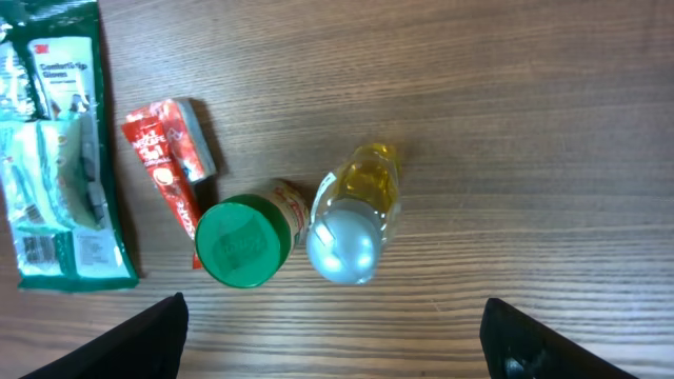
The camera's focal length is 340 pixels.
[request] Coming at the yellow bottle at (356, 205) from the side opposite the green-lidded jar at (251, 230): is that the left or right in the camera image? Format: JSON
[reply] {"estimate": "right"}
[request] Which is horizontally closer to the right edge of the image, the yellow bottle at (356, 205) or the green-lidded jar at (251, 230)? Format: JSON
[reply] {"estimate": "the yellow bottle"}
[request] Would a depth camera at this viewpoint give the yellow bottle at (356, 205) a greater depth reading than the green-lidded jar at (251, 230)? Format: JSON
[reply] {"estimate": "no"}
